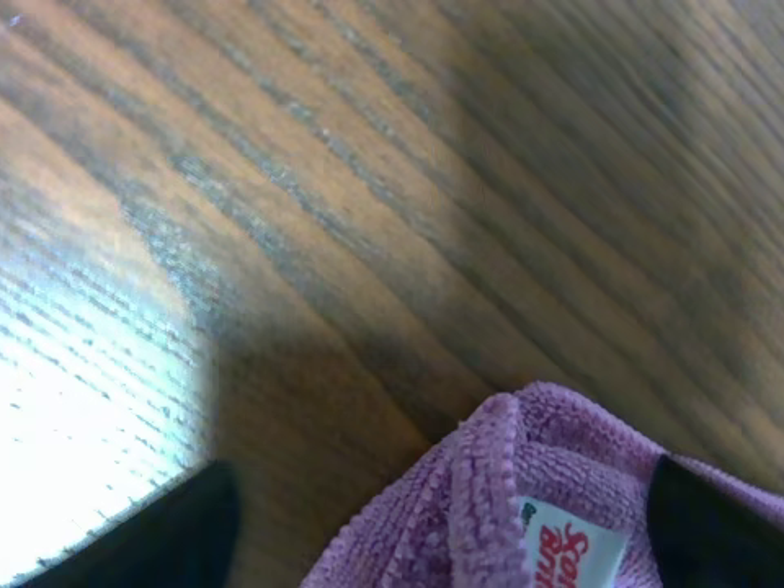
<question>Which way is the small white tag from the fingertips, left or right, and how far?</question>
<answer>For the small white tag: 0.029 meters to the right.</answer>
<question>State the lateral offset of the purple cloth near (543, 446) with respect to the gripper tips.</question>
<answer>Just about 0.024 meters to the right.</answer>
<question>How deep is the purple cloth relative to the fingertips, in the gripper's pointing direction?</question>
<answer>0.015 meters.</answer>
